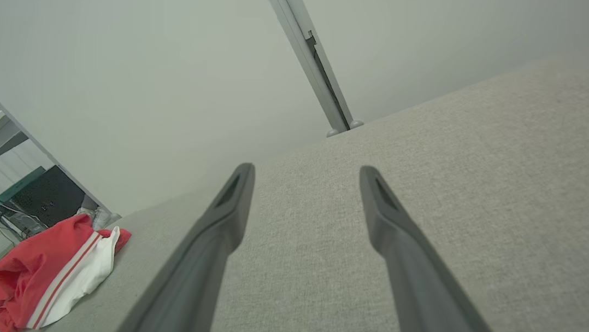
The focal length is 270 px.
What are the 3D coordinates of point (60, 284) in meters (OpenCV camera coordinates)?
(-0.352, 0.178, 0.413)

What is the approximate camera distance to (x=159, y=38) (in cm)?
67.8

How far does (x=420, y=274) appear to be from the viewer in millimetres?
63

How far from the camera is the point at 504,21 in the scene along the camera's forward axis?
519 mm

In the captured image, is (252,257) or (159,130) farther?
(159,130)

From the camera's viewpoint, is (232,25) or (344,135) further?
(232,25)

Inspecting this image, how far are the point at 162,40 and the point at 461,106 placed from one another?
0.693 meters

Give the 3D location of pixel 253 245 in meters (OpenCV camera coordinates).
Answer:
(-0.044, 0.086, 0.294)

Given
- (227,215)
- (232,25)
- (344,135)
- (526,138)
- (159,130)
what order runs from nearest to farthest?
1. (227,215)
2. (526,138)
3. (344,135)
4. (232,25)
5. (159,130)

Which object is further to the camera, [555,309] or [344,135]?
[344,135]

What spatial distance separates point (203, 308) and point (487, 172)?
9.78 inches

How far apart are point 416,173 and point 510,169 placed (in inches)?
3.10

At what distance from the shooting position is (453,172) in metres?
0.240

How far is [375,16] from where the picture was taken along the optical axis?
1.848 feet

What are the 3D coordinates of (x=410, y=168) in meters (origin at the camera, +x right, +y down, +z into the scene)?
(0.120, 0.003, 0.272)

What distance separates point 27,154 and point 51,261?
9.162 feet

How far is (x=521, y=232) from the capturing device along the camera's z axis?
0.170 m

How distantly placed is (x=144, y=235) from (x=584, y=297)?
0.534m

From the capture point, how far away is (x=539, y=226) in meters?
0.168

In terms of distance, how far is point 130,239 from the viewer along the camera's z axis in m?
0.485

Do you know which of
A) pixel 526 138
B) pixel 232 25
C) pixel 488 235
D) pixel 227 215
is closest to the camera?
pixel 227 215

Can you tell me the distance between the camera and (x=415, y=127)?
0.336 meters

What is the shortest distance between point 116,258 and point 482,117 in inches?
22.24
